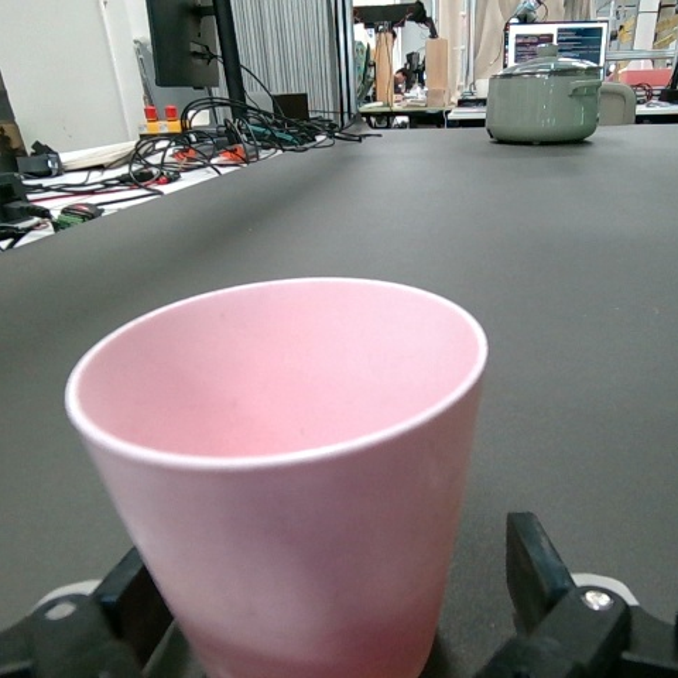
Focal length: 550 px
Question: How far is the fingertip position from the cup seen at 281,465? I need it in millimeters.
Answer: Distance is 104 mm.

